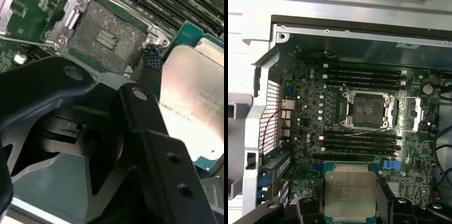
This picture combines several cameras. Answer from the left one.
Which has the larger depth value, the cpu @ x=206, y=101 or point x=61, y=14?
point x=61, y=14
depth from camera for point x=49, y=17
(Unit: centimeters) Digits only.
36.1
How far from the camera would you say point x=58, y=95 is in centimeters? Digits only.
9.8
Which of point x=44, y=81 or point x=175, y=1 is the shorter distance from the camera?
point x=44, y=81
Range to point x=81, y=92 in centimeters? Digits only.
10.4
